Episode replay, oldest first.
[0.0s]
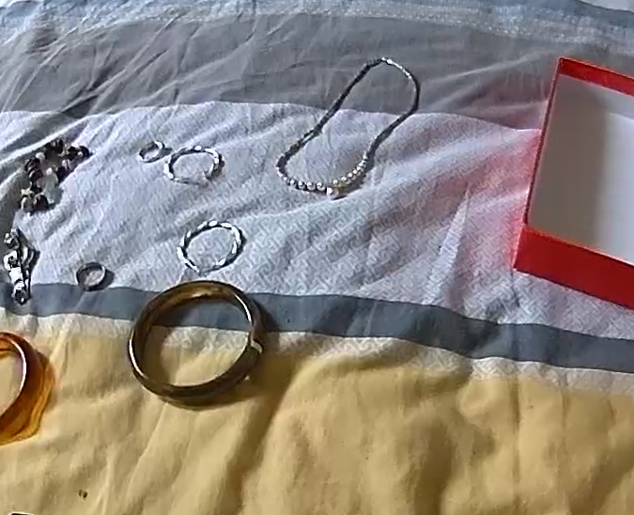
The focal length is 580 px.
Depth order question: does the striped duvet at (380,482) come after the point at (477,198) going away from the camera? no
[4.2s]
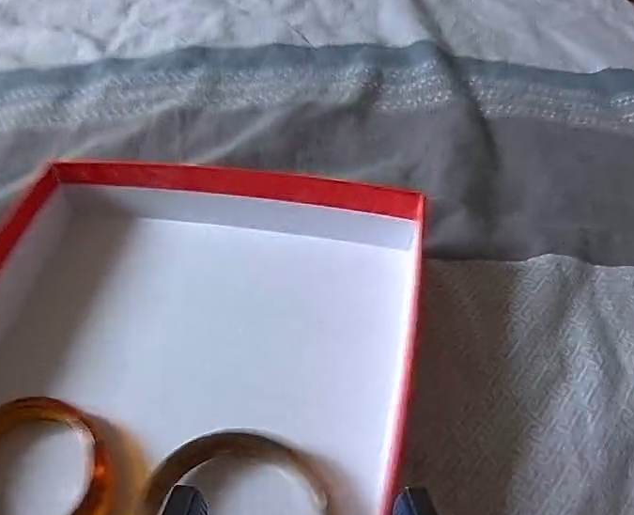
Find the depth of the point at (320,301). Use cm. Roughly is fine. 28 cm
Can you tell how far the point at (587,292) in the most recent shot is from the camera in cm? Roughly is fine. 29 cm
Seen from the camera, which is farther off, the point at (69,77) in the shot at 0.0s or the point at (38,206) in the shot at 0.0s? the point at (69,77) in the shot at 0.0s
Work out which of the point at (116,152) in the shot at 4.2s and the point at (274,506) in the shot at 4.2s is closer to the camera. the point at (274,506) in the shot at 4.2s
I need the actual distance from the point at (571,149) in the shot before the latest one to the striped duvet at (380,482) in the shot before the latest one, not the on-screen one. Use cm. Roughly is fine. 29 cm
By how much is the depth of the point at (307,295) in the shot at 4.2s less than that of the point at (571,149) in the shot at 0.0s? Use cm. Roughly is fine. 12 cm
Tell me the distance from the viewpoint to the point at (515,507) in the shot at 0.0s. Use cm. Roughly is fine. 24 cm
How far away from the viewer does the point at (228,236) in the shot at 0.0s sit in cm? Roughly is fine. 36 cm
